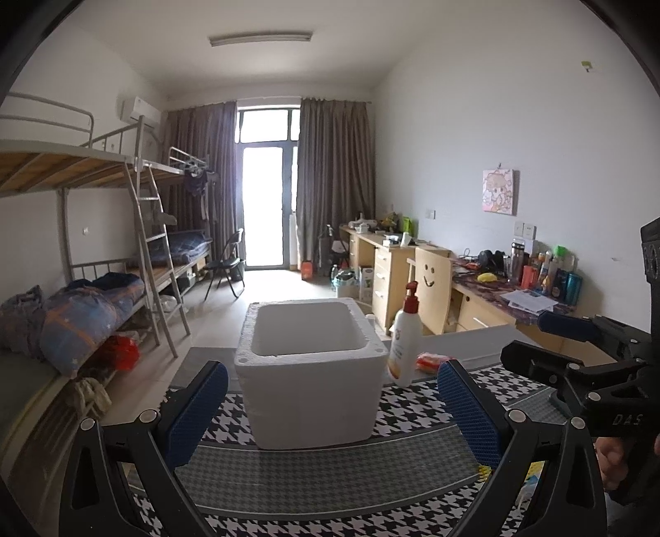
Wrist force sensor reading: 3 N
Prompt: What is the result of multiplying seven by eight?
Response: The result is fifty-six.

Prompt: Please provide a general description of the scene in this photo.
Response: The photo shows a dormitory-style room with metal bunk beds on the left, wooden desks along the right wall, and a bright glass door framed by curtains at the far end. In the foreground, a white box and a pump bottle rest on a patterned surface. Dark gripper jaws are visible at the lower edges of the view.

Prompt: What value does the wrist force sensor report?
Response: It reports 3 N.

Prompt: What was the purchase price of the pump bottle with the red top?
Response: The price of the bottle cannot be determined from the photo.

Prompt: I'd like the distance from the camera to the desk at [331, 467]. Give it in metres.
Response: 0.27 m.

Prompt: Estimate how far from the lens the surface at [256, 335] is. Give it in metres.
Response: 0.33 m.

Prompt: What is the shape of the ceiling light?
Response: The ceiling light is long and narrow, roughly rectangular in shape.

